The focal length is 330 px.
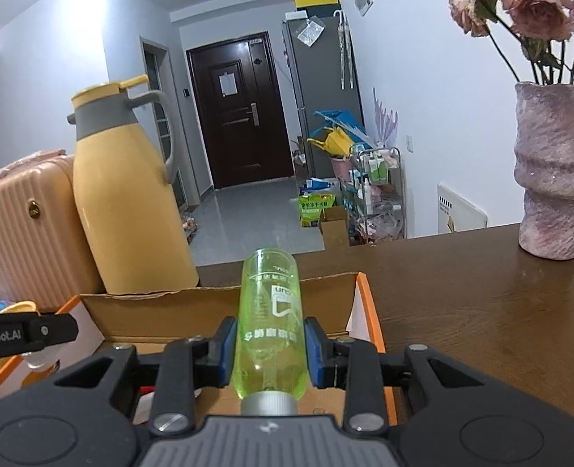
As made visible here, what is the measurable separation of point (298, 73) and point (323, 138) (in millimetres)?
624

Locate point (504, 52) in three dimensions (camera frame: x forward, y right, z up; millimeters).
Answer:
(644, 579, 481)

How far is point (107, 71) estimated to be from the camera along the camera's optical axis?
2.192 metres

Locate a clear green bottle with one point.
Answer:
(269, 326)

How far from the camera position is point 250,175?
4.663m

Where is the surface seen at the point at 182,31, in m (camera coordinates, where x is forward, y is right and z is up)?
(3.928, -1.431, 2.880)

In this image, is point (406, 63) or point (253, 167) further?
point (253, 167)

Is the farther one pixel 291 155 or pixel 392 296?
pixel 291 155

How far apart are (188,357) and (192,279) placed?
1.303ft

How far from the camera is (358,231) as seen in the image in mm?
2192

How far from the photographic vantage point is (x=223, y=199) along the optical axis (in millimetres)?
4305

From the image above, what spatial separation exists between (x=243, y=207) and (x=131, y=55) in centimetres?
209.6

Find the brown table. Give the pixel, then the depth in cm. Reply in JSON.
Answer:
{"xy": [493, 326], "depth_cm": 28.6}

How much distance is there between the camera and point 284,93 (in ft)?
13.888

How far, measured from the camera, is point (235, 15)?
384.2cm

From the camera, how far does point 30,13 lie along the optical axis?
189.6 cm

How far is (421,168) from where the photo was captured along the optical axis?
1.549 metres

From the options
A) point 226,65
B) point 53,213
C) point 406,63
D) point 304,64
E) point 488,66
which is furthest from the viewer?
point 226,65

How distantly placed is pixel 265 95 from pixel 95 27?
102.13 inches
